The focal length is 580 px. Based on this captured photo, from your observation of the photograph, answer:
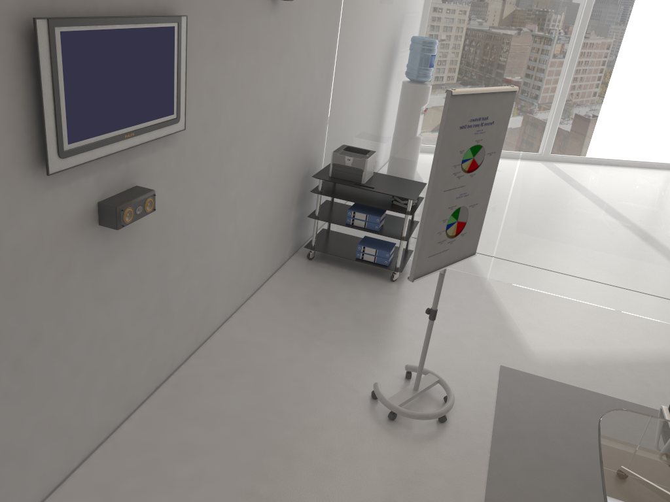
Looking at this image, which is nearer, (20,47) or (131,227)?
(20,47)

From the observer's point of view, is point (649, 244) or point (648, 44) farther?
point (649, 244)

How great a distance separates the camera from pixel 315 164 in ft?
18.8

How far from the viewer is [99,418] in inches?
125

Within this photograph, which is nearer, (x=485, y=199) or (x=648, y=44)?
(x=485, y=199)

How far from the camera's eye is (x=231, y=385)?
151 inches

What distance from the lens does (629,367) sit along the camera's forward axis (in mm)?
4657

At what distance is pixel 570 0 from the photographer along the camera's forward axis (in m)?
4.73

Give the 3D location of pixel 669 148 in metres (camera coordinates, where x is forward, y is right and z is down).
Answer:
(4.90, 2.82, -0.87)

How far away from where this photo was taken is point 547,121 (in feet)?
16.8

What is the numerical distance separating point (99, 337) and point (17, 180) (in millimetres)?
1045

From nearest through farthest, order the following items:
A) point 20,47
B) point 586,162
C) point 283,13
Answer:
point 20,47 → point 283,13 → point 586,162

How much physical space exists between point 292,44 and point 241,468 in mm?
3076

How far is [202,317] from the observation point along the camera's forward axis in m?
4.12

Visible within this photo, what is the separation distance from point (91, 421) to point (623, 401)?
359cm

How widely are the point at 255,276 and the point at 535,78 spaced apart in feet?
9.70

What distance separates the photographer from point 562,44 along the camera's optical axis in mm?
4863

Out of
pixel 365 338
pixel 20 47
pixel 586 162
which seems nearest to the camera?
pixel 20 47

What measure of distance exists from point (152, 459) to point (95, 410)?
1.36ft

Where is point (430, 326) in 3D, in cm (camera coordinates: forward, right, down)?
(365, 60, 48)

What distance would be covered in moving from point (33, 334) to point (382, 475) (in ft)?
6.52

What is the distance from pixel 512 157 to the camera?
5323 millimetres

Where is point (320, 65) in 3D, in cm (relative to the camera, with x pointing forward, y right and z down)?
(518, -13, -166)
